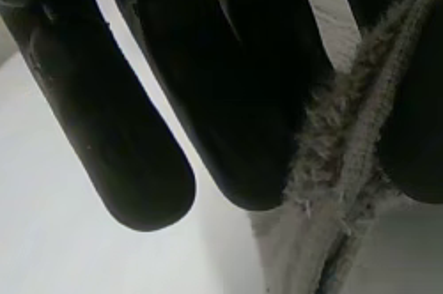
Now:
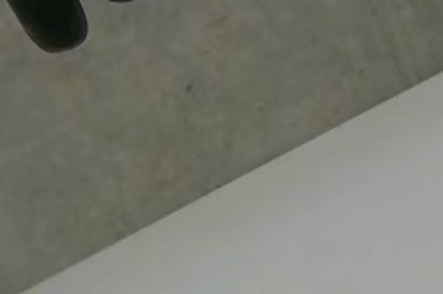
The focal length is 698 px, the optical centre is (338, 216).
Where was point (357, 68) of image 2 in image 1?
out of view
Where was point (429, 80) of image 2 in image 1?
out of view
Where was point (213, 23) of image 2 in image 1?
out of view
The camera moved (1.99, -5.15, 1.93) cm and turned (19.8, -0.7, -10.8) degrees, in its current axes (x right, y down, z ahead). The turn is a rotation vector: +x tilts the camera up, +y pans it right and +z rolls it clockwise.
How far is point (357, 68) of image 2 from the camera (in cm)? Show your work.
Same point in image 1: out of view, so can't triangulate
Depth by eye ≈ 70.4 cm
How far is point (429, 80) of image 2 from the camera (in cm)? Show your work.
Same point in image 1: out of view, so can't triangulate
Depth by eye ≈ 71.7 cm
